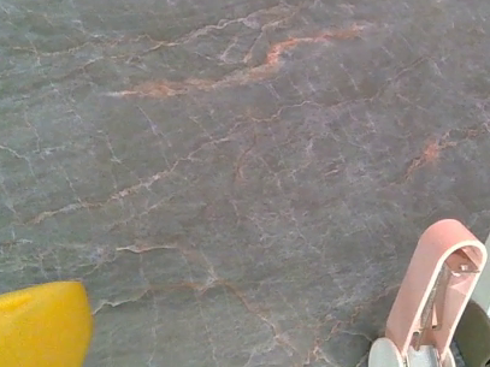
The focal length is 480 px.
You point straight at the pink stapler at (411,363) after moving 36 mm right and 96 mm down.
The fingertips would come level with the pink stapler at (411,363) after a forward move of 61 mm.
